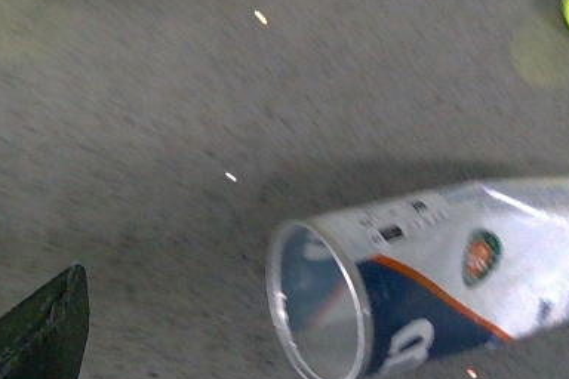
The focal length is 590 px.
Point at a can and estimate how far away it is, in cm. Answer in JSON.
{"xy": [384, 286], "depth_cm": 23.7}
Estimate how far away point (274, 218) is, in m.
0.324
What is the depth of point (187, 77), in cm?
34.4
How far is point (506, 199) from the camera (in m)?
0.285
